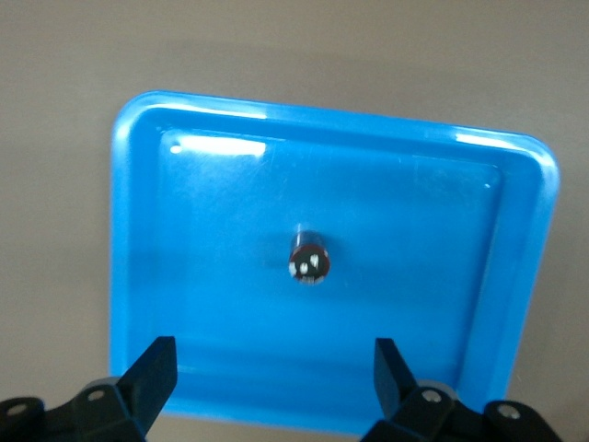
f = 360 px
[INFO] pixel (475, 404) depth estimate: 30.9 centimetres
[INFO] pixel (283, 350) z-depth: 32.4 centimetres
[INFO] pixel (332, 137) camera depth: 27.5 centimetres
